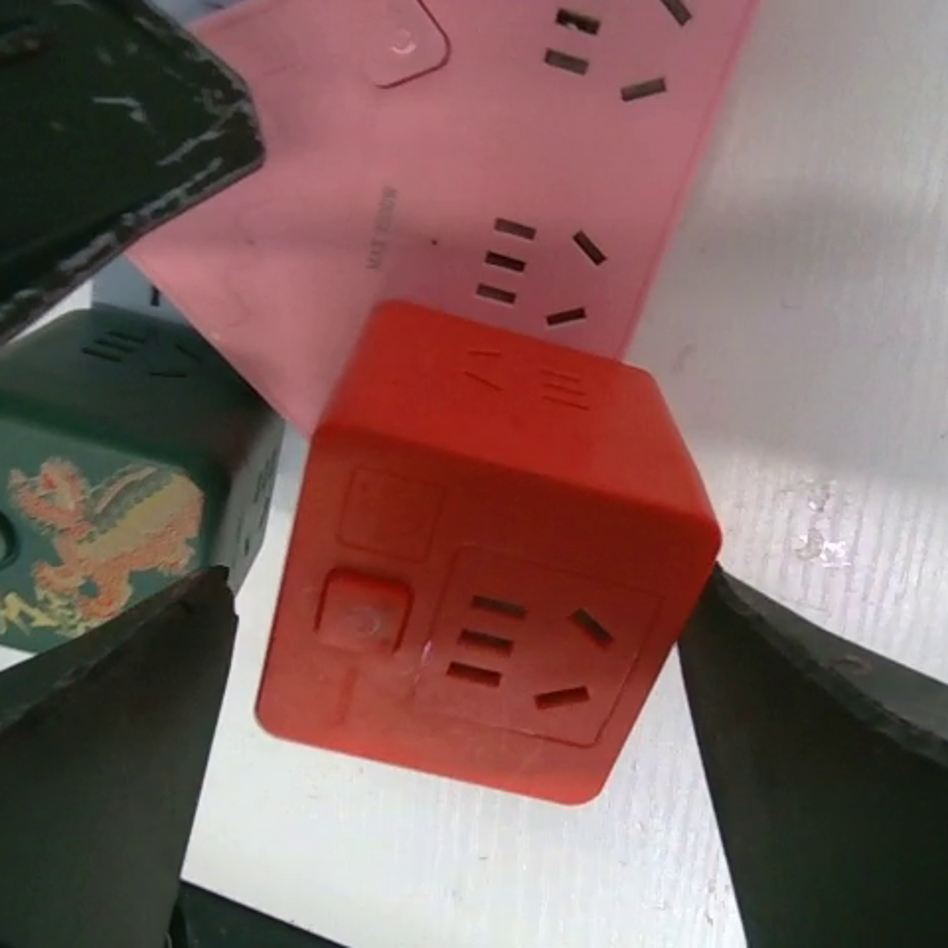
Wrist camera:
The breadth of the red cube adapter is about 5.5 centimeters.
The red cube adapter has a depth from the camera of 11.3 centimeters.
